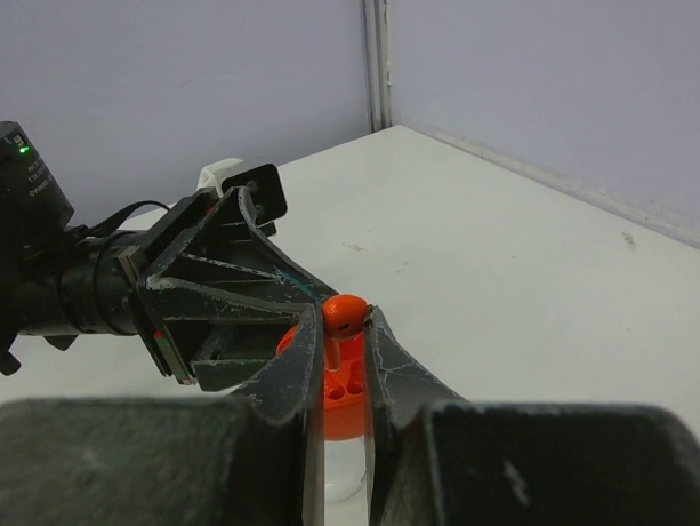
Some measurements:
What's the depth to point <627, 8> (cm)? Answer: 41.8 cm.
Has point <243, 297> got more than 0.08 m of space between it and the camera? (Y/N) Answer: Y.
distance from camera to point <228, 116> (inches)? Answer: 26.9 in.
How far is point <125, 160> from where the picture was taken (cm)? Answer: 63.5 cm.
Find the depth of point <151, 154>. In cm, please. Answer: 65.1 cm.
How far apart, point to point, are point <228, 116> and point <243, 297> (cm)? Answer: 57.1 cm.
